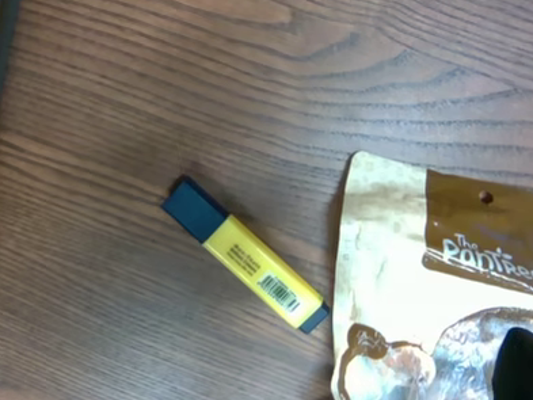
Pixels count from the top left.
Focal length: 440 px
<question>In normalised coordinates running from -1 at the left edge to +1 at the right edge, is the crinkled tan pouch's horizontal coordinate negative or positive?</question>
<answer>positive</answer>
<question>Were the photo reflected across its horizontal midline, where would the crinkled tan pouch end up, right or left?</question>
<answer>right</answer>
